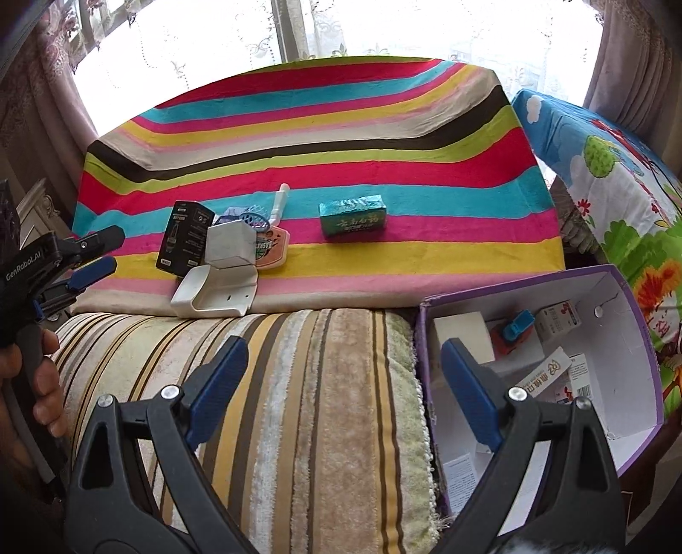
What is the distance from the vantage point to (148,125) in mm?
486

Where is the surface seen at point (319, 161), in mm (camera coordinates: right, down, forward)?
(-43, -167, 398)

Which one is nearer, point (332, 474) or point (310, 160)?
point (332, 474)

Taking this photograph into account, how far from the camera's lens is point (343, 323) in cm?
19.5

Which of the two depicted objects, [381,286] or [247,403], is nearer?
[247,403]

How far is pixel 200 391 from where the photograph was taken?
6.9 cm

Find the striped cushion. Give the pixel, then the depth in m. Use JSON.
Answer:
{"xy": [319, 405], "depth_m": 0.129}

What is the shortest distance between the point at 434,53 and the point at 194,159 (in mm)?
650

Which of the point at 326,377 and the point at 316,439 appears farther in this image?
the point at 326,377

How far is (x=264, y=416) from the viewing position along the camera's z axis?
12.0cm

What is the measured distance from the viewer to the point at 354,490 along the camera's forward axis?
9.0cm

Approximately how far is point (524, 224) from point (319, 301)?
26.8 centimetres

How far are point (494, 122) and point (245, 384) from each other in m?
0.452

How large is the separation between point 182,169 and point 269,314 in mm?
447

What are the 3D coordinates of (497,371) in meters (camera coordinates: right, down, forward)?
(0.166, 0.116, 0.236)

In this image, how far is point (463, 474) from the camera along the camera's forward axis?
176 mm

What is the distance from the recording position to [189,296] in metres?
0.213

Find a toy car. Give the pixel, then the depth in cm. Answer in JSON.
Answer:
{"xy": [514, 330], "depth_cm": 22.7}

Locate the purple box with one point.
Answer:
(630,447)

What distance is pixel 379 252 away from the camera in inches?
10.57
